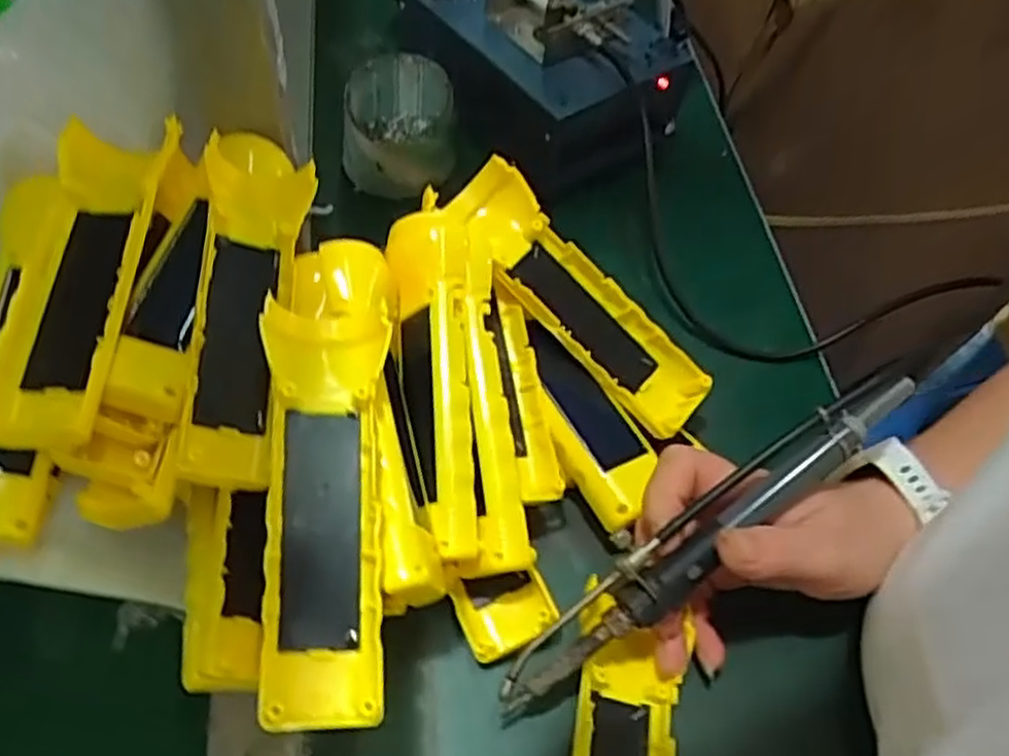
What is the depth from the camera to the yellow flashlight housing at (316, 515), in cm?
31.1
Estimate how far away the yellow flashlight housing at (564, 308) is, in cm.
39.5
